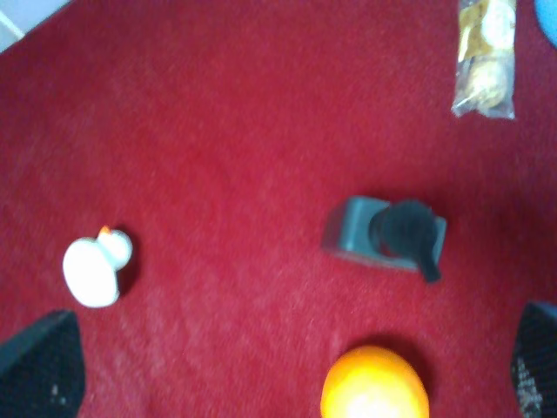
Compute the distance along the gripper's forward axis from the finger tips to the orange. I need it in centimeters.
=> Roughly 17.8 cm.
For alignment with the orange, what lateral step should the arm take? I need it in centimeters.
=> From here, 5.5 cm to the right.
To aim straight at the orange, how far up or down in the tool frame should the gripper travel? I need it in centimeters.
=> It's 16.7 cm down.
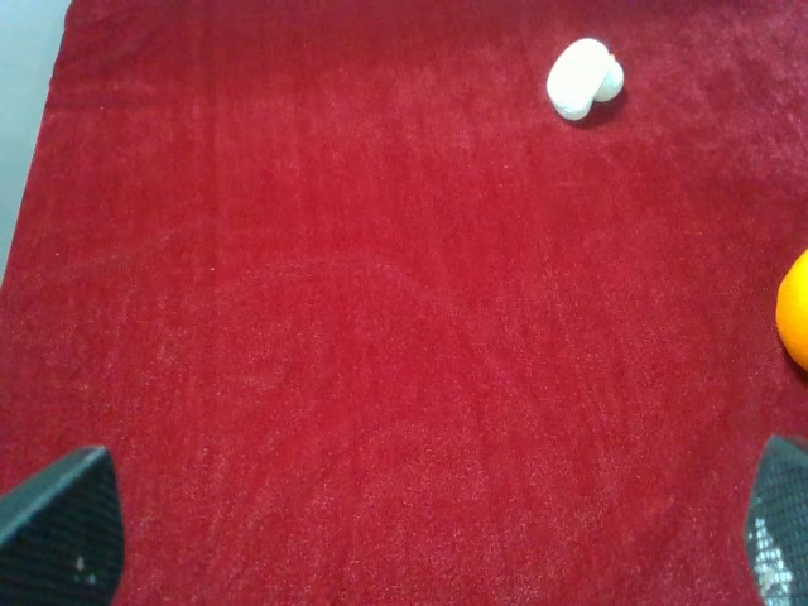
Compute the distance along the gripper's forward axis from the finger tips to the orange. I need it in centimeters.
=> Roughly 25.2 cm.
For alignment with the orange, what lateral step should the arm take? I need it in centimeters.
=> From here, 18.8 cm to the right.
